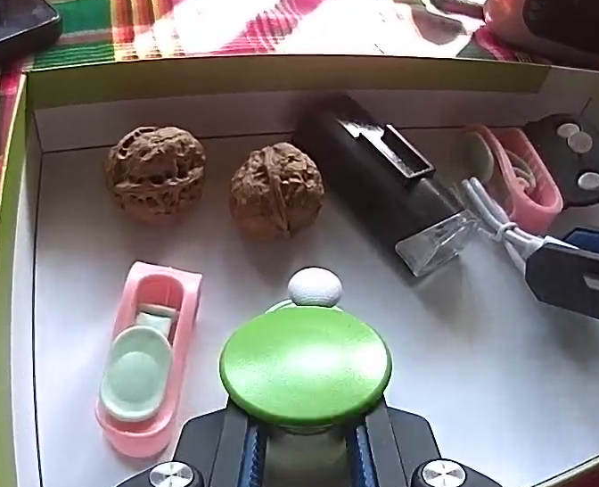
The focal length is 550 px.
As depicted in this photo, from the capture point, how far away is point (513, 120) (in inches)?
8.83

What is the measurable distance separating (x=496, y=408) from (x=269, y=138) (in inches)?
4.65

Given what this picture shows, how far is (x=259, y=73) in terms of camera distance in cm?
17.3

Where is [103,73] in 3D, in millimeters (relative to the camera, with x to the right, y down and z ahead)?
(-60, -52, 156)

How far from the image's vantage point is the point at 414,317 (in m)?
0.160

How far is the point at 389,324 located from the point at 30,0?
215 millimetres

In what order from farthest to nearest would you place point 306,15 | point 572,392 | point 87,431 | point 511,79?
point 306,15 > point 511,79 > point 572,392 > point 87,431

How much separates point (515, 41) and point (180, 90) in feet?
0.664

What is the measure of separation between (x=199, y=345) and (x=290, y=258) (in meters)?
0.040

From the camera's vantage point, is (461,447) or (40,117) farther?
(40,117)

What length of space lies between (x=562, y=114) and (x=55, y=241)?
198mm

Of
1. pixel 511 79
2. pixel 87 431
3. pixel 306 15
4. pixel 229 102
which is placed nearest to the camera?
pixel 87 431

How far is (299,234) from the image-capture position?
0.563 feet

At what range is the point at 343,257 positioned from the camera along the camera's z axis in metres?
0.169

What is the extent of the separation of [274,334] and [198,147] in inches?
2.79

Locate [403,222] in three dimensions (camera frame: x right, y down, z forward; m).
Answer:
(0.031, -0.006, 0.161)

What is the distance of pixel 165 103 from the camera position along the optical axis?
0.559 ft

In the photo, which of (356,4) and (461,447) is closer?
(461,447)

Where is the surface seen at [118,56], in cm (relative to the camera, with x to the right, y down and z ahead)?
(-7.7, -7.9, 21.5)

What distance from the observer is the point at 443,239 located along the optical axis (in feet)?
0.516

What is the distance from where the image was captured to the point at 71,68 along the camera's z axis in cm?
15.2

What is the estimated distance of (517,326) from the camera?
0.165 meters

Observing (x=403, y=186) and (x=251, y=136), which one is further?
(x=251, y=136)
